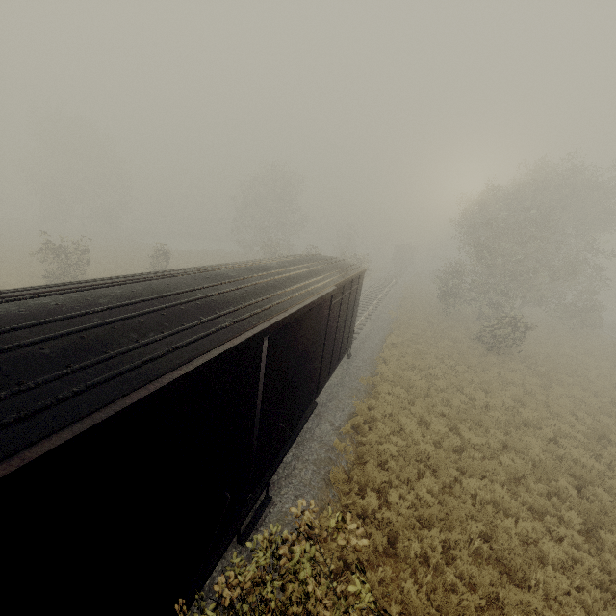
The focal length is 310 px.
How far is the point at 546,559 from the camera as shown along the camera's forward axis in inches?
287

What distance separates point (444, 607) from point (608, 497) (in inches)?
287

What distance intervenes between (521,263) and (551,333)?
8622 mm

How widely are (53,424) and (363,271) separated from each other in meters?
11.5

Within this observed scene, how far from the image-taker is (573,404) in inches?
591

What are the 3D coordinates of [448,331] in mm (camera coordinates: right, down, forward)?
(10387, 1749, 22844)

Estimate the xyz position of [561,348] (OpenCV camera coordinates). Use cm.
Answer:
(1940, 313, 2356)

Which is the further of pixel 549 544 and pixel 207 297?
pixel 549 544

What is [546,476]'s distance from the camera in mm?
9695

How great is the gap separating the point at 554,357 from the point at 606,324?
73.2 feet

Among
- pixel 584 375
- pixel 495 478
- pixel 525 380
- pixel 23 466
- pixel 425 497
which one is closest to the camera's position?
pixel 23 466

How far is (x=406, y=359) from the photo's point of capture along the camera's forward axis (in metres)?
16.5

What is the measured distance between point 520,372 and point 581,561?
1230 centimetres

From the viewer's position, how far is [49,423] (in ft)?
6.66

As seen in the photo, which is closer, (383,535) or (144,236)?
(383,535)

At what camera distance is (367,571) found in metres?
6.64

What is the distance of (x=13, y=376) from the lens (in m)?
2.27

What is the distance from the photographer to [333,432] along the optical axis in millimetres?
10109

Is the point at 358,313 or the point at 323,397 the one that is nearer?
the point at 323,397

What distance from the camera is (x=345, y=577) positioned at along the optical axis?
9.78 ft

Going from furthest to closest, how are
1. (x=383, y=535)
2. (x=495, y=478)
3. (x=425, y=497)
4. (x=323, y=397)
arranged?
1. (x=323, y=397)
2. (x=495, y=478)
3. (x=425, y=497)
4. (x=383, y=535)
